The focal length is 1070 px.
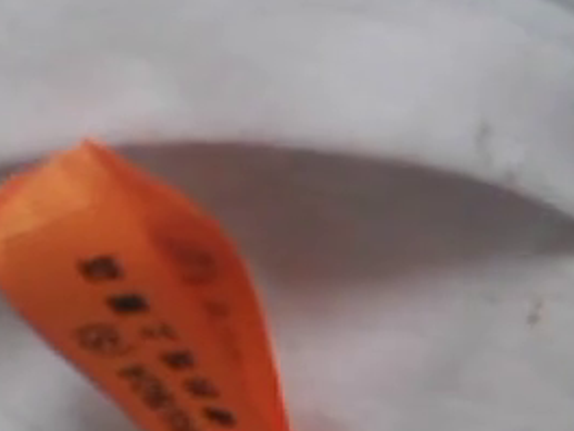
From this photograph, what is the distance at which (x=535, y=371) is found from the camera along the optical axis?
4.10 inches

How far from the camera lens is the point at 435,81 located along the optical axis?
90 millimetres

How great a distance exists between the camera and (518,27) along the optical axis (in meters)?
0.091

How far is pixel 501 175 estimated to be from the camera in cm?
9.2

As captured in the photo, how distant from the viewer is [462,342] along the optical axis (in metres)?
0.105

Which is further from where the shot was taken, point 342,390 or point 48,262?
point 342,390

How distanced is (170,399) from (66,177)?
26 millimetres

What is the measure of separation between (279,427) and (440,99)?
0.115 feet

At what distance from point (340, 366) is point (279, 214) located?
18 millimetres

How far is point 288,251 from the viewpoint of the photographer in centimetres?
10.2

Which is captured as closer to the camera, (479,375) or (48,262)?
(48,262)

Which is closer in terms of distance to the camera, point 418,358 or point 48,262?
point 48,262

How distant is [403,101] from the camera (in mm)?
90

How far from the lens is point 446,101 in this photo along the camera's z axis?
0.296ft

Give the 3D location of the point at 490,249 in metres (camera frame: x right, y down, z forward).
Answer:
(0.019, 0.003, 0.102)

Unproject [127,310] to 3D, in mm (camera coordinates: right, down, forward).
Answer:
(-13, 8, 88)

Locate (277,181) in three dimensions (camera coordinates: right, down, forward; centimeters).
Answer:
(-0.1, -0.3, 9.7)

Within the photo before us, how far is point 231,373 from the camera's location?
95mm
